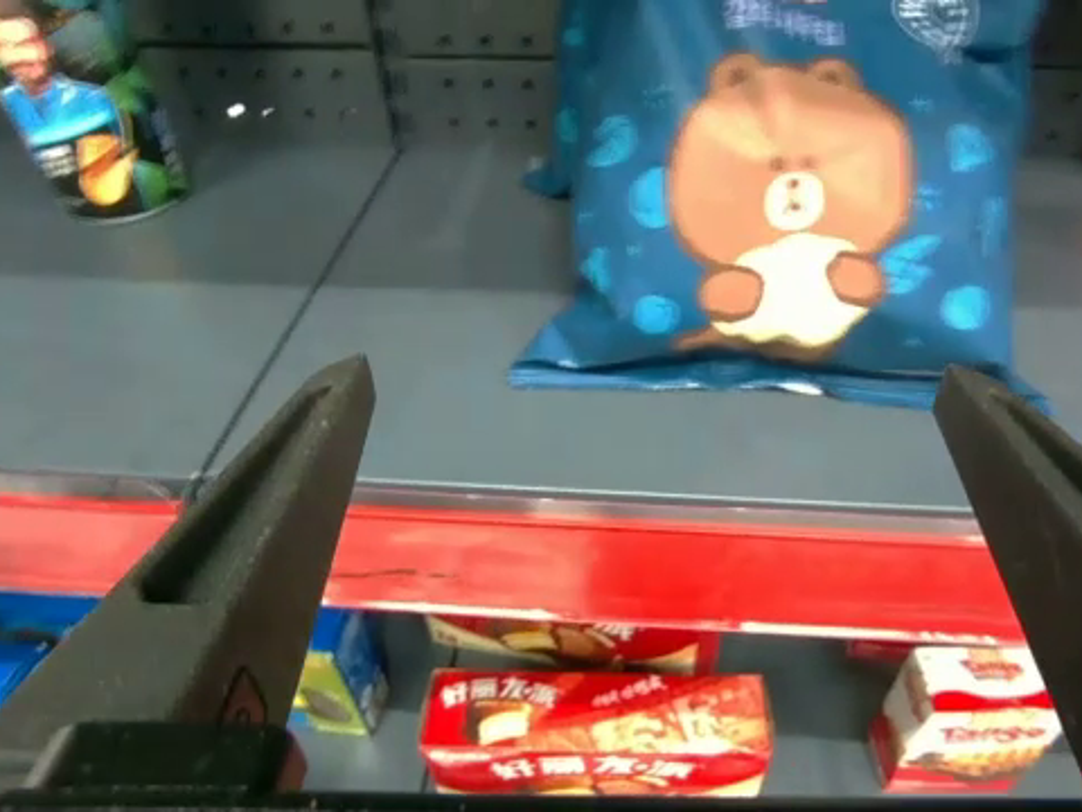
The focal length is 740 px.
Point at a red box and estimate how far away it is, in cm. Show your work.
Pixel: (528, 731)
Endpoints: (422, 731), (771, 736)
Size in the image = √((771 − 422)² + (736 − 731)²) = 349 px
Real size ≈ 24.3 cm
Depth = focal length × real size / size in the image = 740 × 24.3 / 349 = 51.5 cm
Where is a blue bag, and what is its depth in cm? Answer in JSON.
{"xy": [783, 165], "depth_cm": 25.3}
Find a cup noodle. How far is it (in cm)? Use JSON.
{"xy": [968, 725], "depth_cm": 51.5}
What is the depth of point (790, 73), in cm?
25.2
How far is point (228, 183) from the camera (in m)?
0.446
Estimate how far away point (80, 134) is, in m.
0.380
